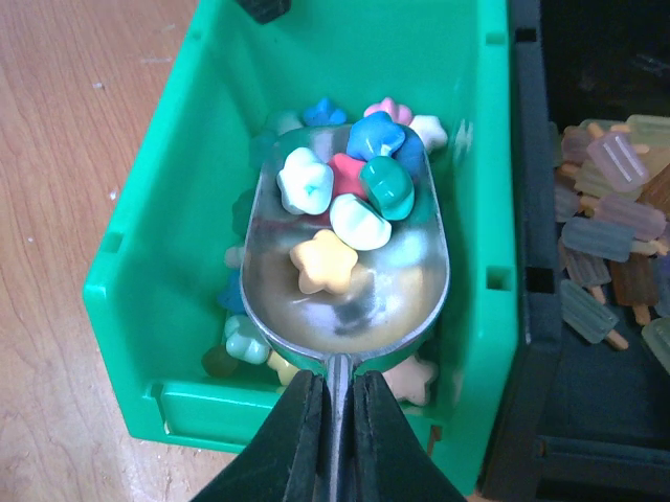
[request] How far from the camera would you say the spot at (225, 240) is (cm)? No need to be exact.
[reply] 19 centimetres
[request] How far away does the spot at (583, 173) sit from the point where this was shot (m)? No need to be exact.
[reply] 0.19 metres
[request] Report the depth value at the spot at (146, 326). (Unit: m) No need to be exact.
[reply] 0.14 metres
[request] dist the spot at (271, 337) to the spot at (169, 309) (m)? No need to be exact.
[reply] 0.06 metres
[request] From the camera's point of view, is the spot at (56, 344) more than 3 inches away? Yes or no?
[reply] Yes
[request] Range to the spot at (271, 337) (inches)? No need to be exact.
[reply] 4 inches
